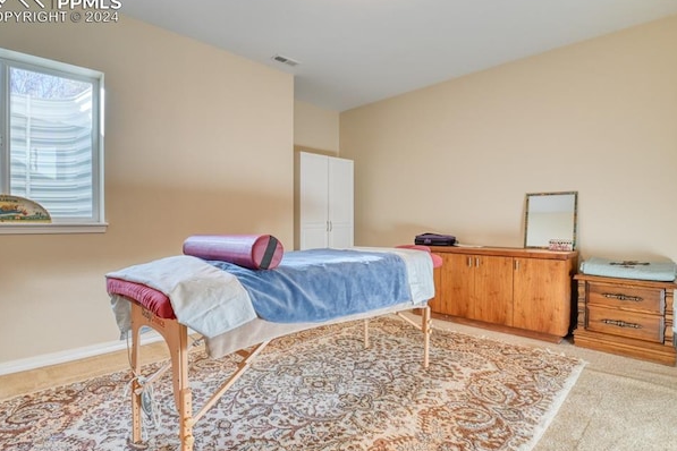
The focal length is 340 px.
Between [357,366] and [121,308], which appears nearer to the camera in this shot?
[121,308]

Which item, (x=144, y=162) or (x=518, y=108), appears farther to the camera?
(x=518, y=108)

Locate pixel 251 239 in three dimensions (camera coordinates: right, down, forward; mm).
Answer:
(-356, 58, 1414)

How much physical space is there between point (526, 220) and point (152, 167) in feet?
11.5

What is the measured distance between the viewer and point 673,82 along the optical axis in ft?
8.77

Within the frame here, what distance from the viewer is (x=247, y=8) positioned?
2.65 m

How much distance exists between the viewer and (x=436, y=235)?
3.86 metres

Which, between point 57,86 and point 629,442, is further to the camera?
point 57,86

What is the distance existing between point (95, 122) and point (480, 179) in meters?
3.63

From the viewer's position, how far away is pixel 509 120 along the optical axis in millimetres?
3548

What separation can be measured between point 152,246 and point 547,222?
3585 millimetres

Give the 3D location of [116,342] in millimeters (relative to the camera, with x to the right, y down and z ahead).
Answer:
(-1777, 938, 2781)

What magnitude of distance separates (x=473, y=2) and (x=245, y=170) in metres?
2.42

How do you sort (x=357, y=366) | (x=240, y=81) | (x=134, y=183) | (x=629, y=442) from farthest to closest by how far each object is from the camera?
(x=240, y=81) > (x=134, y=183) > (x=357, y=366) > (x=629, y=442)

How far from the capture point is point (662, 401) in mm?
1873

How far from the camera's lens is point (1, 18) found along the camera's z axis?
231 cm

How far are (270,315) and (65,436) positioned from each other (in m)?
1.17

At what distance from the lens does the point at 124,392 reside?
6.52ft

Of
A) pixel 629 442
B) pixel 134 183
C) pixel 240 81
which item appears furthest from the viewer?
pixel 240 81

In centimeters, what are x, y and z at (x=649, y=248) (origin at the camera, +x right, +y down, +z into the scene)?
(253, 19, 278)

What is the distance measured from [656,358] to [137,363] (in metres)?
3.31

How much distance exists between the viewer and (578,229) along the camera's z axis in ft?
10.2

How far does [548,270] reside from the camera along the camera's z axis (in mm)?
2909
